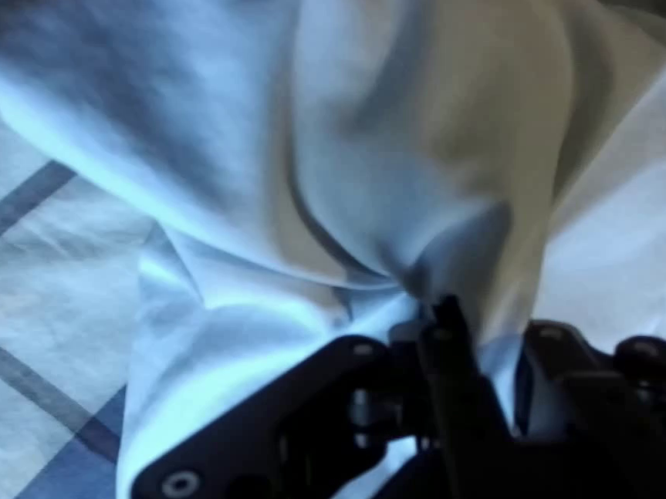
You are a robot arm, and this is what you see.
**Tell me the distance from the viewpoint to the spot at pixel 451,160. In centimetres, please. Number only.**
15.3

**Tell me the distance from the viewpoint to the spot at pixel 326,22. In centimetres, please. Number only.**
15.1

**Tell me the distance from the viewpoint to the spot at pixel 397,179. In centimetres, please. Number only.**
15.3

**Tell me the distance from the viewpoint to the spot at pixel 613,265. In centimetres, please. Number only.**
19.2

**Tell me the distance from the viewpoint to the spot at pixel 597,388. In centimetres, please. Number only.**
9.9

